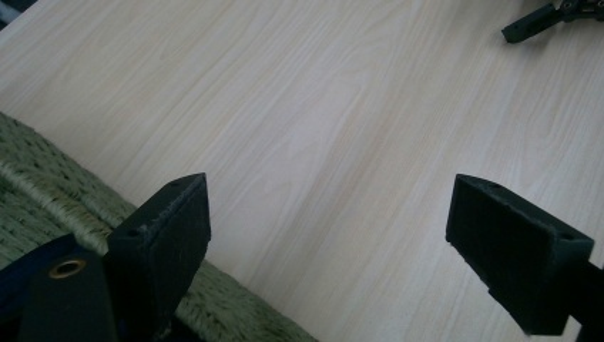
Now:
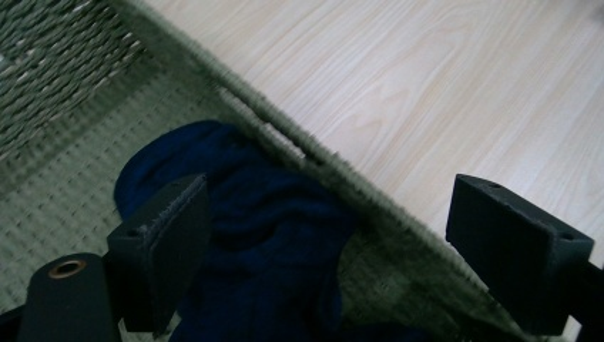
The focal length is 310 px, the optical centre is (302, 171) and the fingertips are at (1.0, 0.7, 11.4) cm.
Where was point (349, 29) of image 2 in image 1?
[251, 82]
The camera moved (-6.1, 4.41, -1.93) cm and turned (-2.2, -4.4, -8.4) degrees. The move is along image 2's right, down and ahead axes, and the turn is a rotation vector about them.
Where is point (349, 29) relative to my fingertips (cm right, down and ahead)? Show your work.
Match in image 1: (251, 82)
Lens distortion: small
Corrected for the turn = (251, 82) rotated by (2.2, 4.4, 8.4) degrees = (289, 65)
Disparity in x = 289 - 349 = -60 px
Pixels from centre = 289 - 302 = -13 px
Depth = (focal length * move right - pixels from centre * move ahead) / disparity = (310 * (-6.1) - (-13) * (-1.93)) / (-60) = (-1891 - 25.09) / (-60) = -1916.09 / (-60) = 31.9 cm
Right of the camera = (x - centre x) * depth / focal length = (349 - 302) * 31.9 / 310 = 4.8 cm
Down from the camera = (y - centre y) * depth / focal length = (29 - 171) * 31.9 / 310 = -14.6 cm
Offset = (right, down, depth) - fingertips = (4.8, -14.6, 31.9) - (1.0, 0.7, 11.4) = (3.8, -15.3, 20.5) cm
If I closed now, would that point be between the fingertips? no
